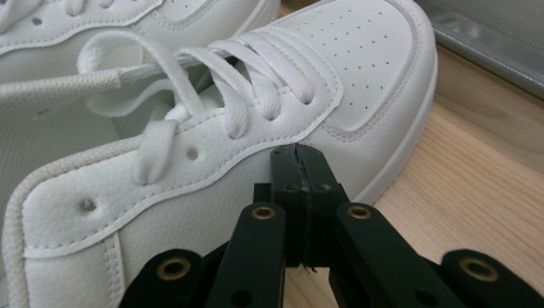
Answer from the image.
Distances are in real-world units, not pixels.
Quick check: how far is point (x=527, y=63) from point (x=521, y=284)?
17 centimeters

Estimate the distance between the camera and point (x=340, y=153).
11 centimeters

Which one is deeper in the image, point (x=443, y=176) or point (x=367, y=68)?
point (x=443, y=176)

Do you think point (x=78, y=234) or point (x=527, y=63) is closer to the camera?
point (x=78, y=234)

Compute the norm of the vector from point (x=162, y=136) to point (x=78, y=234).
4 centimeters

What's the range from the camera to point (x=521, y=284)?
5 centimeters

